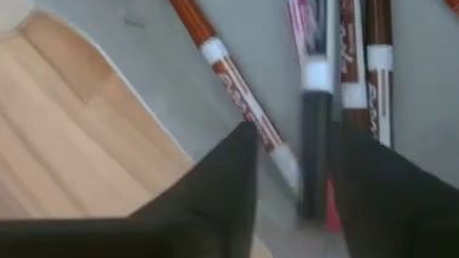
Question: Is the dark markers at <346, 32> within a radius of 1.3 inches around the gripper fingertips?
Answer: no

